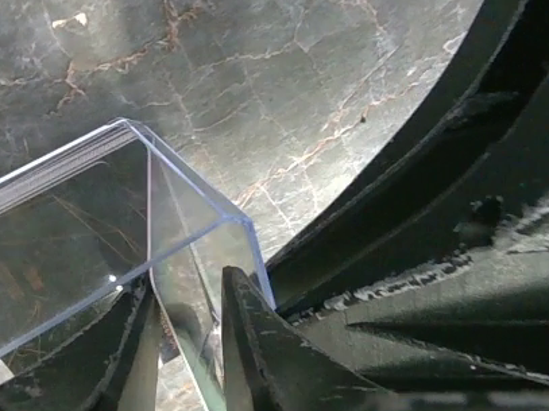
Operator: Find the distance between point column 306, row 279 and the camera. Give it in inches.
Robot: 5.7
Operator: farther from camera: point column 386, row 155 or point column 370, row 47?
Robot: point column 370, row 47
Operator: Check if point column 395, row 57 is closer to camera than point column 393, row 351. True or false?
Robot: False
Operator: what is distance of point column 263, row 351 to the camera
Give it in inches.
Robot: 3.7
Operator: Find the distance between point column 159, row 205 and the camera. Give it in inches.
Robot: 6.8
